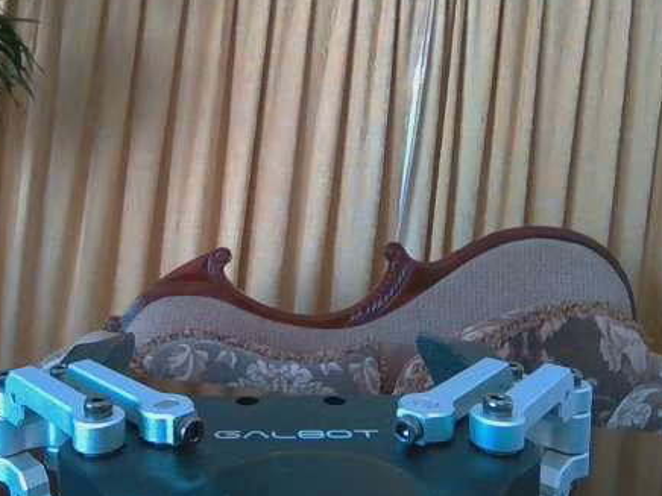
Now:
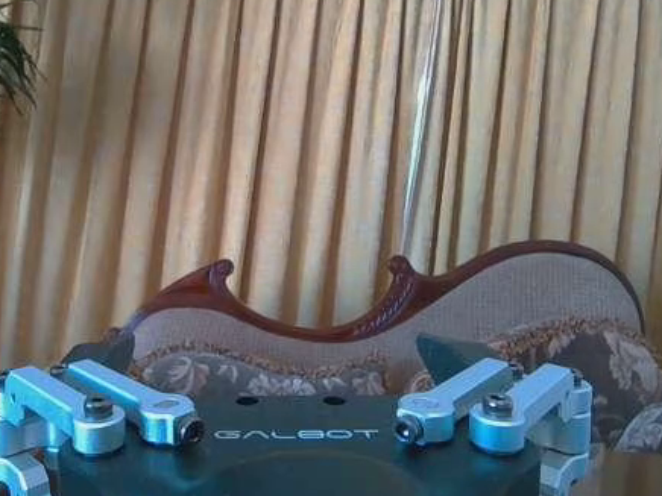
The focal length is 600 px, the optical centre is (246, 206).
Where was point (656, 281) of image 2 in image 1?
[648, 265]
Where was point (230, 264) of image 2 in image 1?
[227, 252]
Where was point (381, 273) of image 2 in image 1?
[377, 260]
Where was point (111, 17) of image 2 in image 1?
[107, 7]
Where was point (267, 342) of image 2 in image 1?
[265, 328]
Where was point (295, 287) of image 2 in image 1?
[292, 274]
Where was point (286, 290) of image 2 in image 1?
[283, 277]
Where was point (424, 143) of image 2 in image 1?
[419, 130]
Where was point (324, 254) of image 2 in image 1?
[320, 241]
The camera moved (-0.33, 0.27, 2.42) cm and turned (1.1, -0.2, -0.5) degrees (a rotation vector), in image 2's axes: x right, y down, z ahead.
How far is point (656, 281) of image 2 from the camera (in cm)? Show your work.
Same point in image 1: (648, 265)
Lens distortion: small
Corrected for the turn = (648, 265) rotated by (-1.1, 0.2, 0.5) degrees = (651, 280)
Disparity in x = 651 - 656 = -5 px, too small to triangulate
Depth ≈ 244.2 cm
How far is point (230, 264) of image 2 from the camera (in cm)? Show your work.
Same point in image 1: (227, 252)
Lens distortion: small
Corrected for the turn = (227, 252) rotated by (-1.1, 0.2, 0.5) degrees = (229, 263)
Disparity in x = 229 - 230 = -1 px, too small to triangulate
Depth ≈ 190.0 cm
